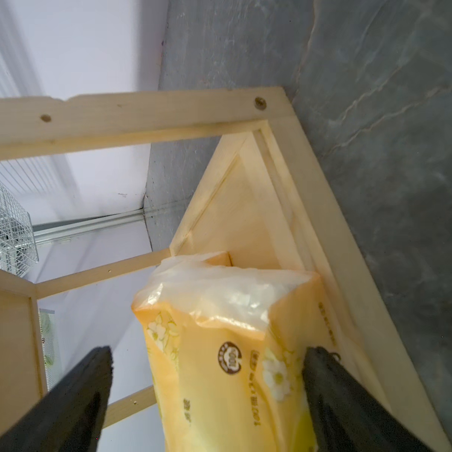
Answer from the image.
With respect to the fingers, the orange pack at (232, 371) is located on the right.
The up/down move of the end effector in its own frame that lines it up with the orange pack at (232, 371) is 0.7 cm down.
